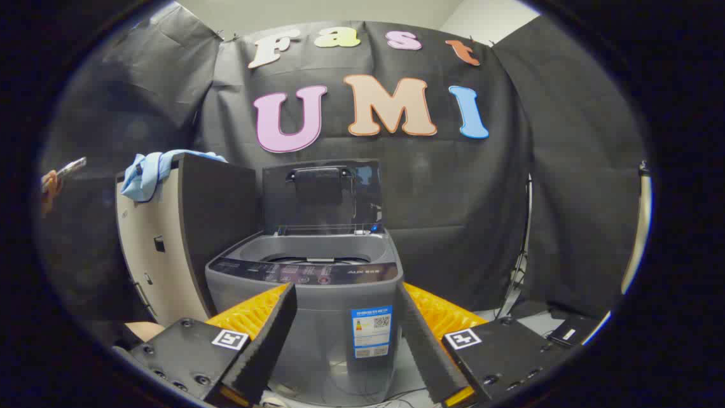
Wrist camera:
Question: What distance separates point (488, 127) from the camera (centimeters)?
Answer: 69.0

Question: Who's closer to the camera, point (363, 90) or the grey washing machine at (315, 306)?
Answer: grey washing machine at (315, 306)

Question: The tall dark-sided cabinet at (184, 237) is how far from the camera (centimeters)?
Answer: 23.4

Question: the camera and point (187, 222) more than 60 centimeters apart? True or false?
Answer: false

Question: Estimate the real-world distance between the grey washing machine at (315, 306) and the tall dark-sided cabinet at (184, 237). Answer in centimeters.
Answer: 23.8

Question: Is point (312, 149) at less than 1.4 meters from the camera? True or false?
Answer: true

